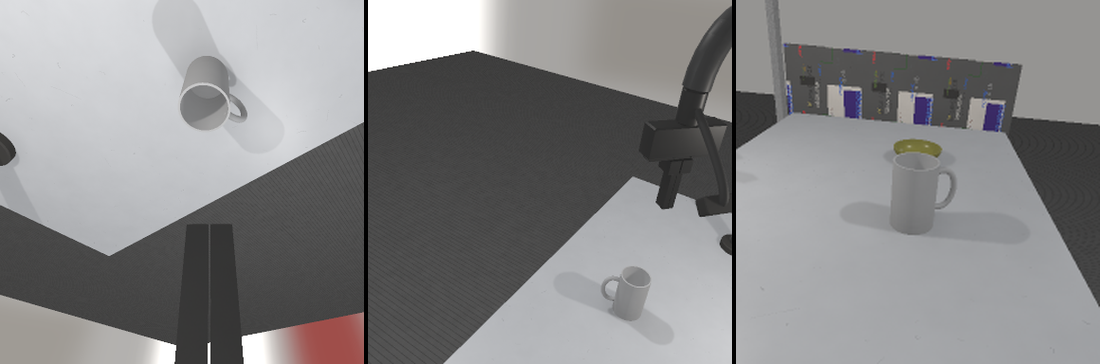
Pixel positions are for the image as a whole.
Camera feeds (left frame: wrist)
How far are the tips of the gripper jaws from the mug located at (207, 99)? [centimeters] 32.3 cm.
